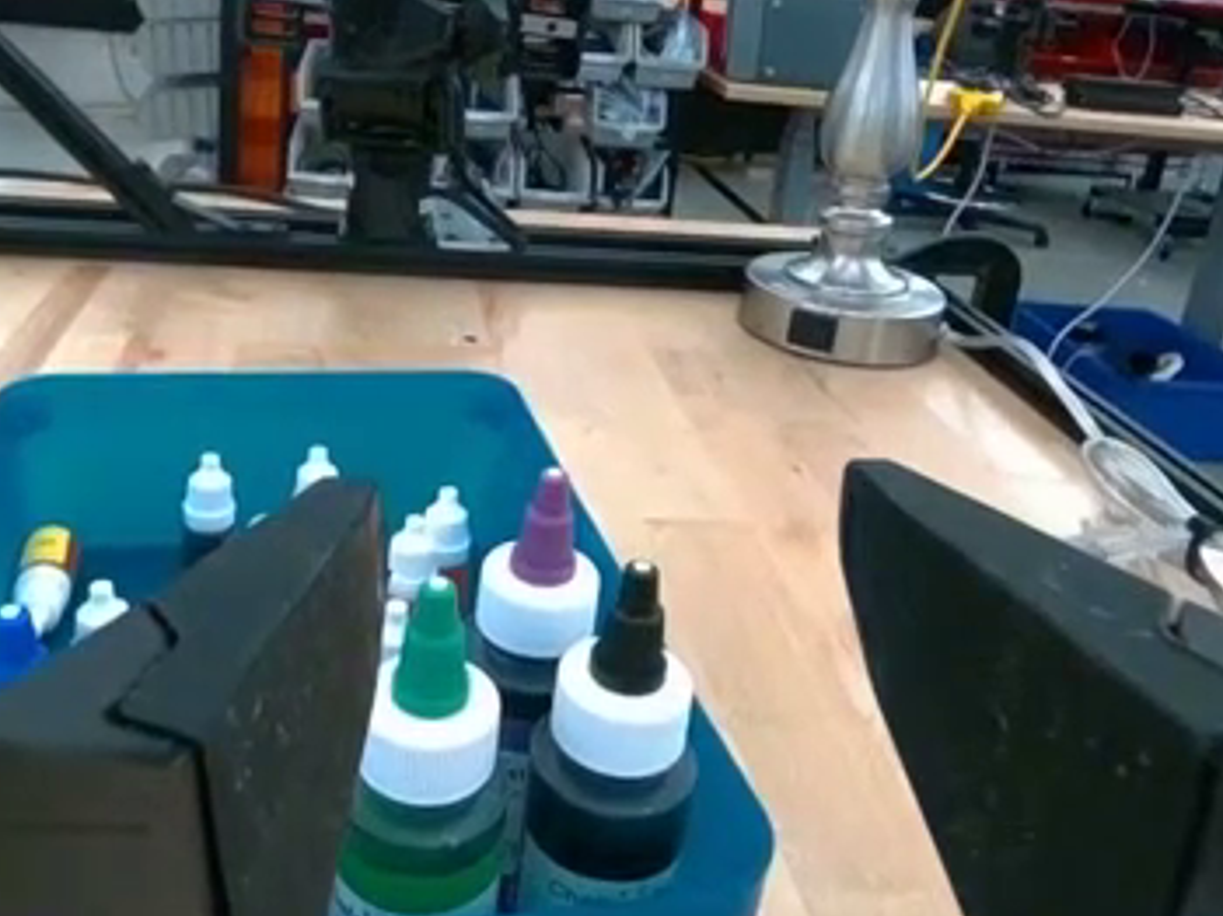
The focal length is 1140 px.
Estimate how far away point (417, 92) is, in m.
0.705
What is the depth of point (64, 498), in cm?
39.0
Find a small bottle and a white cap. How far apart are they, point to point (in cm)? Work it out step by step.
Small bottle: pixel (211, 512), depth ~ 38.3 cm
White cap: pixel (623, 735), depth ~ 21.4 cm
Difference in the image plane ~ 12.2 cm
Depth difference = 38.3 - 21.4 = 16.9 cm
Total distance = sqrt(difference in the image plane**2 + depth difference**2) = sqrt(12.2**2 + 16.9**2) = 20.8 cm
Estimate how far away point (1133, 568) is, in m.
0.461
